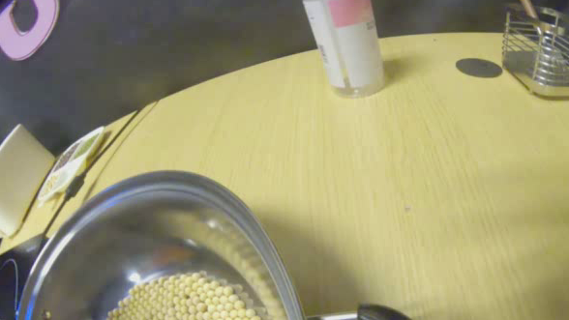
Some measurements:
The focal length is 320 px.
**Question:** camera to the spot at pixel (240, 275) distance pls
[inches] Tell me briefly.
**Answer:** The estimated depth of the spot at pixel (240, 275) from the camera is 7.3 in.

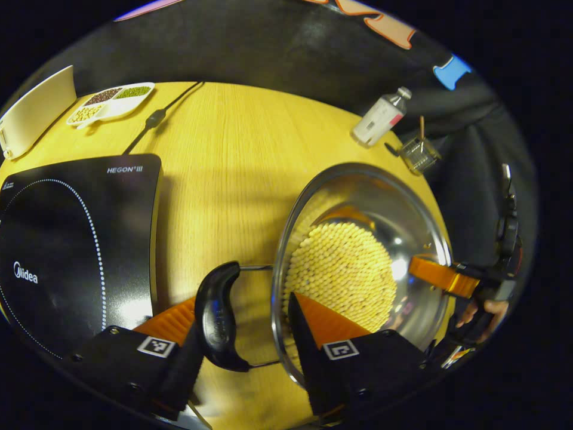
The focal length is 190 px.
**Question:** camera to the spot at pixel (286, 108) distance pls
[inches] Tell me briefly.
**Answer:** The estimated depth of the spot at pixel (286, 108) from the camera is 12.9 in.

